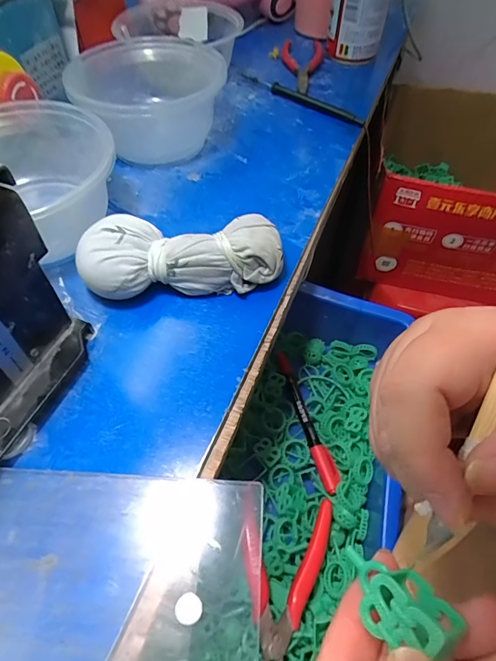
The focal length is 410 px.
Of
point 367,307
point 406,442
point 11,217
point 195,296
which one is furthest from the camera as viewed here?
point 367,307

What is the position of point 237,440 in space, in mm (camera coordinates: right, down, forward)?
(-9, 99, 369)

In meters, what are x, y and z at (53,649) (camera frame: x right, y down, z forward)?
(-0.083, 0.137, 0.176)

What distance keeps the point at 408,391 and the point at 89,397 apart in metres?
0.193

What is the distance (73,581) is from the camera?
192 millimetres

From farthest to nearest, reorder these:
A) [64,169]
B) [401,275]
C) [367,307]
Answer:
1. [401,275]
2. [367,307]
3. [64,169]

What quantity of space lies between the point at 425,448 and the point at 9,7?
41.4cm

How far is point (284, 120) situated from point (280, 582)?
0.428 m

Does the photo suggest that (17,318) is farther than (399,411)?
Yes

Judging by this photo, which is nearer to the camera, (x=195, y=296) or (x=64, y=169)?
(x=195, y=296)

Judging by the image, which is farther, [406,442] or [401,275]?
[401,275]

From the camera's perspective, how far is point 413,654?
108 mm

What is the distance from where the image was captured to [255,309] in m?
0.287

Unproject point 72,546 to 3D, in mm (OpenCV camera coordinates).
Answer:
(-85, 105, 200)

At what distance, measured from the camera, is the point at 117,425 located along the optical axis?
23.9 centimetres

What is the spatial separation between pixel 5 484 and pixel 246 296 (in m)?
0.180

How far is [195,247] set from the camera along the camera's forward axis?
0.876 feet

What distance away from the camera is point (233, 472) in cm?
35.7

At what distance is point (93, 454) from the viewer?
0.228m

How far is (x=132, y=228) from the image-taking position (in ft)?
0.895

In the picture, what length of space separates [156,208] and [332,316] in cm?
18.8

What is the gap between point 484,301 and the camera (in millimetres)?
654

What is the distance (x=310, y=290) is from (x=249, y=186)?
10.8cm
